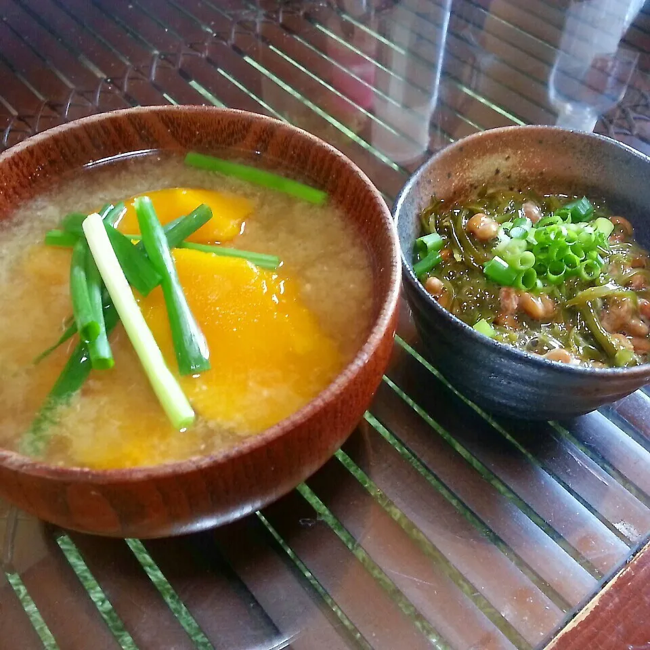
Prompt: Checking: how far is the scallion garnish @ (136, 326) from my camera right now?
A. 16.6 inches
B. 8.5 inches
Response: B.

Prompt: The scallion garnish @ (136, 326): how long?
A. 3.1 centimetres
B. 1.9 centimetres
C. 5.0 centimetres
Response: C.

